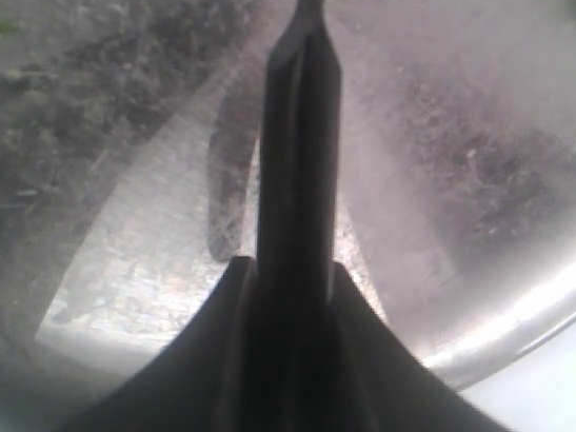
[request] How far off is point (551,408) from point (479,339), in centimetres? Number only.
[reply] 8.0
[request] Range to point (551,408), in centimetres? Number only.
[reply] 23.6
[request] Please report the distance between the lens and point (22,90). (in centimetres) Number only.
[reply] 10.3
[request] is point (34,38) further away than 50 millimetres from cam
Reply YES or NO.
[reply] YES.
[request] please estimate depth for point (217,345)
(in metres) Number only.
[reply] 0.082
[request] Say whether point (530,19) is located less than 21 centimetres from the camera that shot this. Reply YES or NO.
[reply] YES.
